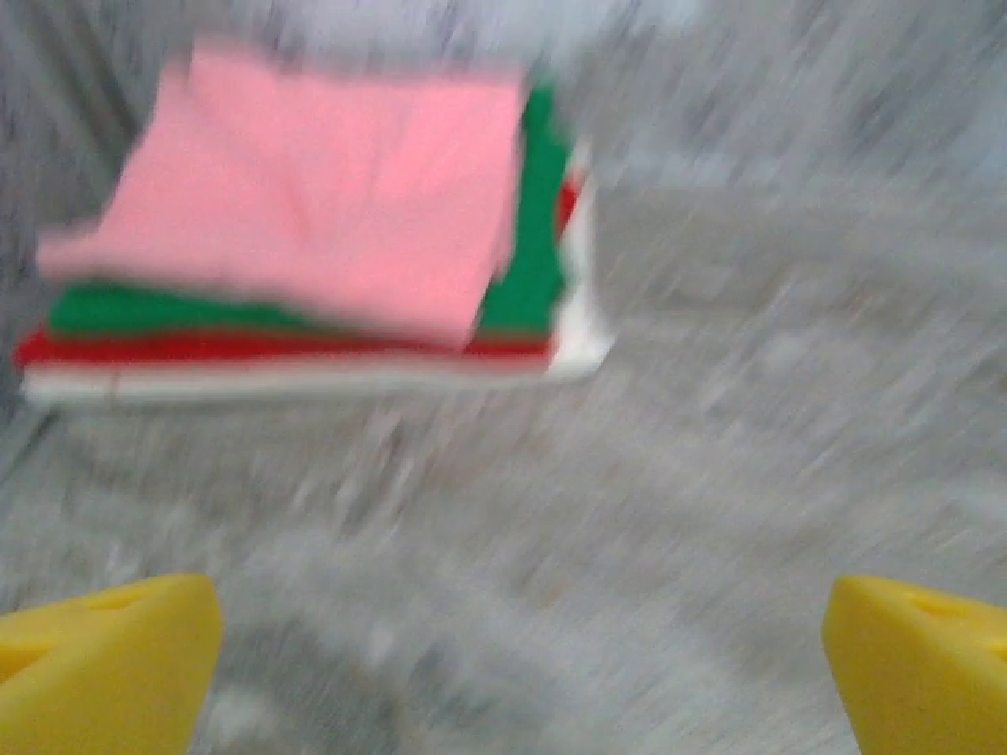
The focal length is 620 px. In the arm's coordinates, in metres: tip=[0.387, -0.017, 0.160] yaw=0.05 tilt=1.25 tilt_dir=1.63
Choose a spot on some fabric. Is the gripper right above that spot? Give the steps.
Fabric: at (351, 200)
Where the gripper would land: below the image
Error right in the image ~ -0.091 m
Error up in the image ~ 0.258 m
Image right, in the arm's axes = (cos(yaw), sin(yaw)) = (cos(0.05), sin(0.05)) = (0.999, 0.050)
Image up, in the arm's axes = (-sin(yaw), cos(yaw)) = (-0.050, 0.999)
Move = error right * image right + error up * image up = -0.091 * (0.999, 0.050) + 0.258 * (-0.050, 0.999) = (-0.104, 0.253) m
Goal = tip + move = (0.387, -0.017) + (-0.104, 0.253) = (0.283, 0.236) m
Length of the move = sqrt((-0.104)**2 + 0.253**2) = 0.274 m
Lined up (within 0.02 m)? 0.274 >= 0.02, so no
